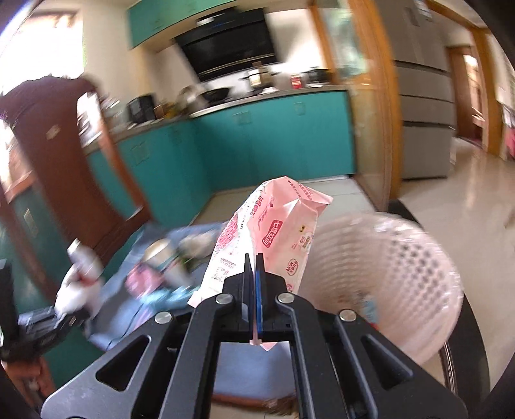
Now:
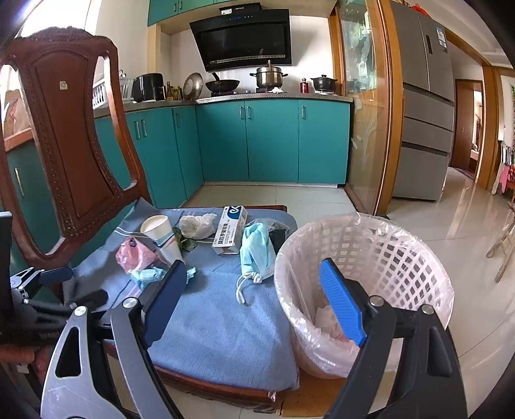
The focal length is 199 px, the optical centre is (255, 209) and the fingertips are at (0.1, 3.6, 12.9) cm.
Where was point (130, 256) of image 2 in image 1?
[139, 282]
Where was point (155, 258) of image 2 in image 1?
[163, 280]
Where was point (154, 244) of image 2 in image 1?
[159, 268]
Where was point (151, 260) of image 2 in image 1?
[159, 283]
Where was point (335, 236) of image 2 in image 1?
[334, 239]
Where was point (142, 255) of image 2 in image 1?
[151, 279]
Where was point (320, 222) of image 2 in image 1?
[318, 227]
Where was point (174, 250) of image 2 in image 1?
[178, 272]
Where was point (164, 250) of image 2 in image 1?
[168, 273]
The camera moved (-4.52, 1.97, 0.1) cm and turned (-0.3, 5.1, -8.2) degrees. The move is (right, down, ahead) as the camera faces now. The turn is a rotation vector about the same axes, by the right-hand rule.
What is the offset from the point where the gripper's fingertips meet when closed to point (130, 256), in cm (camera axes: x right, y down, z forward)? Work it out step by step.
In image 1: (139, 282)
Lens distortion: too large to triangulate
Depth by eye ≈ 28.2 cm
Right of the camera ≈ -21.1 cm
Down from the camera ≈ 8.0 cm
From the fingertips = (right, down, depth) − fingertips = (-21.1, 8.0, 28.2) − (0.1, 3.6, 12.9) = (-21.2, 4.4, 15.3) cm
Between the fingers? no
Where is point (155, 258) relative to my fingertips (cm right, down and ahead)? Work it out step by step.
In image 1: (163, 280)
Lens distortion: too large to triangulate
Depth by eye ≈ 30.2 cm
Right of the camera ≈ -16.9 cm
Down from the camera ≈ 8.4 cm
From the fingertips = (right, down, depth) − fingertips = (-16.9, 8.4, 30.2) − (0.1, 3.6, 12.9) = (-17.0, 4.8, 17.3) cm
Between the fingers? no
